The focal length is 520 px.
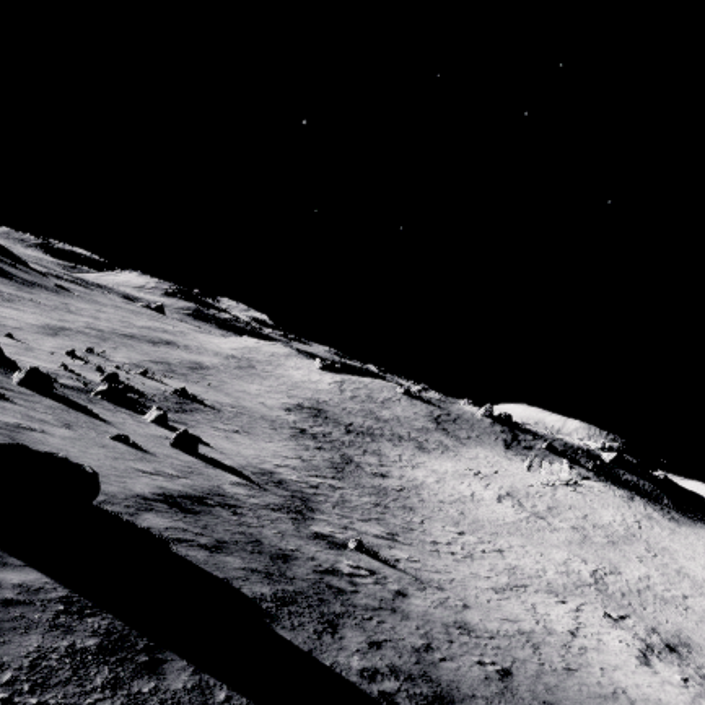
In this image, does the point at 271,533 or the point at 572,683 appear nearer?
the point at 572,683

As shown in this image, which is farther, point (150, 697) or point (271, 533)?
point (271, 533)

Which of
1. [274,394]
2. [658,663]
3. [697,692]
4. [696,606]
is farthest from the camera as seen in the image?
[274,394]

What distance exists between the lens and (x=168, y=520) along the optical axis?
1378cm

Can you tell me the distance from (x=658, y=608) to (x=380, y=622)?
23.7 metres

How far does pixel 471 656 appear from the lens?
1234cm

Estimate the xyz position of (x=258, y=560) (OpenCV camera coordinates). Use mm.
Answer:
(-2407, 5564, 13433)

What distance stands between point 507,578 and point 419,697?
18.9m

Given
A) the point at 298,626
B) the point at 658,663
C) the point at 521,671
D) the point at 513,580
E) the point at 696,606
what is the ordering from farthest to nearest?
1. the point at 696,606
2. the point at 513,580
3. the point at 658,663
4. the point at 521,671
5. the point at 298,626

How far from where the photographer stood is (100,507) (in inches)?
498

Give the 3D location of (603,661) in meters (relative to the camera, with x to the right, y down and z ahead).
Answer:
(8.81, 10.96, 16.23)

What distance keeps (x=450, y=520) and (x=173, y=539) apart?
2947 cm

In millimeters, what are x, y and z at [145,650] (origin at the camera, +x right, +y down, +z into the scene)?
(-2910, 4313, 7367)

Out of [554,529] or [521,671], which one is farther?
[554,529]

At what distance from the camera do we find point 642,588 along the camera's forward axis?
29.9 m

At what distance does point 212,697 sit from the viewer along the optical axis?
6.88m

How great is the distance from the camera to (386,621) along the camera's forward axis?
12.7 metres

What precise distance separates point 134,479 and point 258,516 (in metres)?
4.29

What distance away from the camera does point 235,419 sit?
5124cm

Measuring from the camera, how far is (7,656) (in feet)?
20.3

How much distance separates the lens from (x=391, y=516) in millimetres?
33326

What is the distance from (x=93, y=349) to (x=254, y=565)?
190 ft

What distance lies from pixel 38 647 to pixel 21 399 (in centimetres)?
2073
